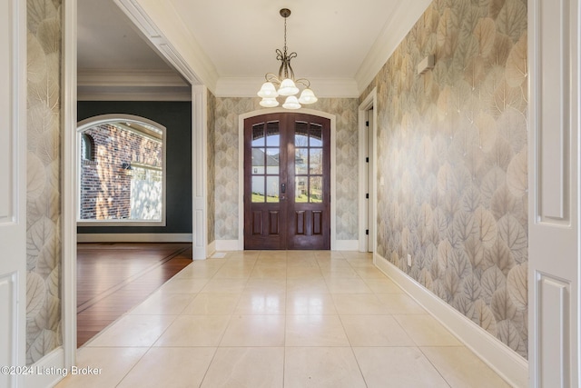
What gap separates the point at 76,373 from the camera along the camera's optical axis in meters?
1.76

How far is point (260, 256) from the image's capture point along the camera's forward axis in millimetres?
4793

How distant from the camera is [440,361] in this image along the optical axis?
73.7 inches

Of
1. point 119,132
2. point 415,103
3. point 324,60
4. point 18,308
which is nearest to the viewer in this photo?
point 18,308

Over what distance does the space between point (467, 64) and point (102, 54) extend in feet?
15.8

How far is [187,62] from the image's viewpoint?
3.76 metres

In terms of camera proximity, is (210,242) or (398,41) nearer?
(398,41)

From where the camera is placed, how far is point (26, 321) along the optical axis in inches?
59.0

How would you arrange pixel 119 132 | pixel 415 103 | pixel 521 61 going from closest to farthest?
1. pixel 521 61
2. pixel 415 103
3. pixel 119 132

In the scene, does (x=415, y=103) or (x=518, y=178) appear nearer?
(x=518, y=178)

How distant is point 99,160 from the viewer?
680 cm

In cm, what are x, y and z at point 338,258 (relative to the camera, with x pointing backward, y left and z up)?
(-471, -74, -99)

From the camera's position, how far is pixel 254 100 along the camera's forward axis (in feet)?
17.2

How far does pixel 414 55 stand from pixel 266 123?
111 inches

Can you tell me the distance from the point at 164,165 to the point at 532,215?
5.93m

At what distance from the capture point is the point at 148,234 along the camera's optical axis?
19.5 ft

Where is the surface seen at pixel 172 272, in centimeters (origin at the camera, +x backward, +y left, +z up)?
(-390, 151, -100)

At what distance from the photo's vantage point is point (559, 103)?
103 centimetres

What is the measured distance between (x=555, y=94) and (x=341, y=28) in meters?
3.02

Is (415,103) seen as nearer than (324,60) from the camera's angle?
Yes

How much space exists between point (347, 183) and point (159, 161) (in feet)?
18.2

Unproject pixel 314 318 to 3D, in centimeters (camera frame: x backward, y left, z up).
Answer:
(-248, -20, -101)

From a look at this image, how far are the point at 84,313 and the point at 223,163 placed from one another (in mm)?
3149
